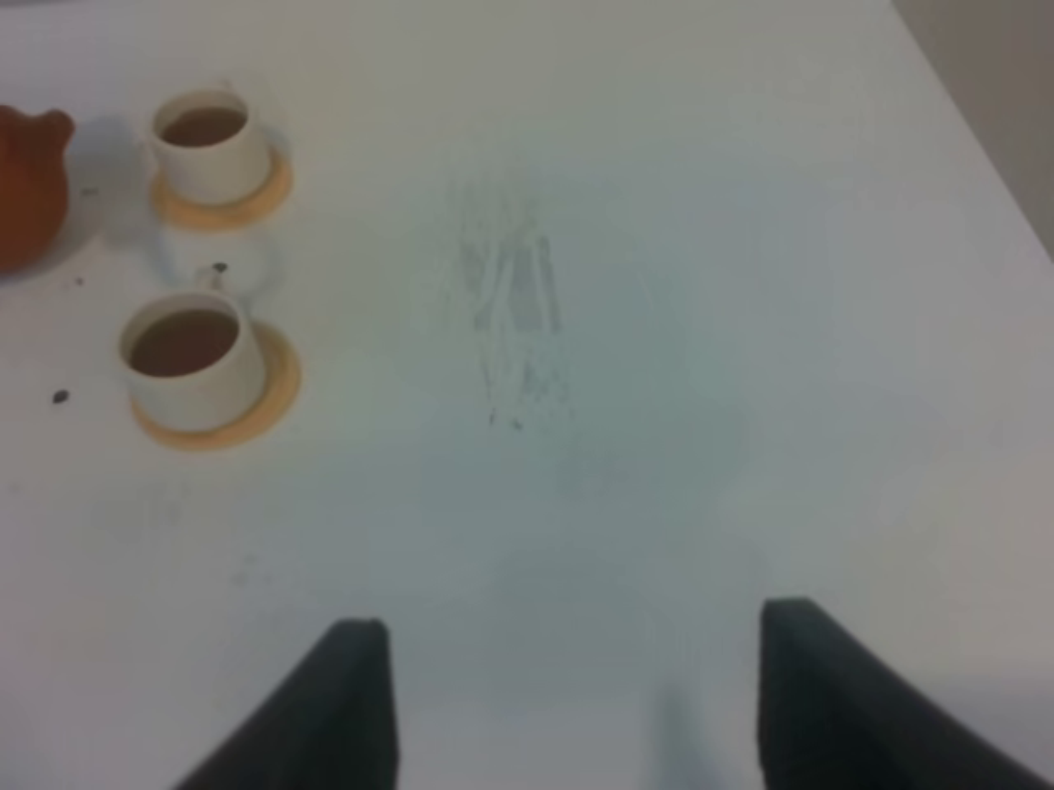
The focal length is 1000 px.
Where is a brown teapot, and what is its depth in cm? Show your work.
Location: (35, 201)
Endpoints: (37, 117), (37, 259)
Size in the image = 259 - 117 = 142 px
Physical size: about 6.7 cm
Depth = focal length * physical size / size in the image = 1000 * 6.7 / 142 = 47.2 cm
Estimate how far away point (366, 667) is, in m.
0.103
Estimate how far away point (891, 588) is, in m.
0.390
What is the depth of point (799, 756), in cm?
10.3
